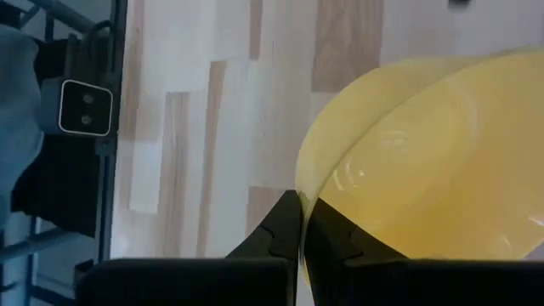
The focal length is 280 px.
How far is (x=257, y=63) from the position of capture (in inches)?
8.50

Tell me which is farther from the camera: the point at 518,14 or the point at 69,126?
the point at 69,126

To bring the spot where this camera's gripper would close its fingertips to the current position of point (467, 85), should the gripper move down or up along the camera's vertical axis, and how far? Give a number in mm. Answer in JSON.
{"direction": "up", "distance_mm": 49}

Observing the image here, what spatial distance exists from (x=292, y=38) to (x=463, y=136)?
0.435 ft

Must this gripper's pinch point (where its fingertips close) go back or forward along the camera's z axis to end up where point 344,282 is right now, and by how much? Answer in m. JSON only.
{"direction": "back", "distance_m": 0.051}

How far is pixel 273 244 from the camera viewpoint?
6.5cm

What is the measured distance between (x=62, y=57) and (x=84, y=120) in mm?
56

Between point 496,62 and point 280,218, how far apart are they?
0.367 feet

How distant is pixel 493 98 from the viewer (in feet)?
0.399

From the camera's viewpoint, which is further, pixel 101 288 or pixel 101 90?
pixel 101 90

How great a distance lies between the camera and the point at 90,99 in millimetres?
241

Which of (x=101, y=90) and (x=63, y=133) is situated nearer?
(x=63, y=133)

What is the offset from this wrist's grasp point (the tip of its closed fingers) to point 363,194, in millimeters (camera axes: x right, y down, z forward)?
(34, 1, 29)

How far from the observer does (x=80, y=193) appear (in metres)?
0.279

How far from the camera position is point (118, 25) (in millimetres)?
262

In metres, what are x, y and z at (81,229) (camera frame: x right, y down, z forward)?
(-0.196, 0.075, 0.278)

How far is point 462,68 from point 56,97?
27.8cm

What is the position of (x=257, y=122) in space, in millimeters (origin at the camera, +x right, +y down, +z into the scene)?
(-12, -25, 215)

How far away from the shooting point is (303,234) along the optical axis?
8.7 cm

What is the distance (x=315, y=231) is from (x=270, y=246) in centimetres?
2.0

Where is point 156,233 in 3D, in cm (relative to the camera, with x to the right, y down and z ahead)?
(-10.5, 7.0, 24.6)

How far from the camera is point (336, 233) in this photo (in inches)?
2.78

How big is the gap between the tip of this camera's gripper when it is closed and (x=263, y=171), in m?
0.106

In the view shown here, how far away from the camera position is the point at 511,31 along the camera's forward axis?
0.162m

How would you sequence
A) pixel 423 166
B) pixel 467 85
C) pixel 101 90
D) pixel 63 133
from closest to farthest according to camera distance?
pixel 467 85 < pixel 423 166 < pixel 63 133 < pixel 101 90

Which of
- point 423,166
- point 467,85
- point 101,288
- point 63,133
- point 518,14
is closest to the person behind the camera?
point 101,288

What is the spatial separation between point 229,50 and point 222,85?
29mm
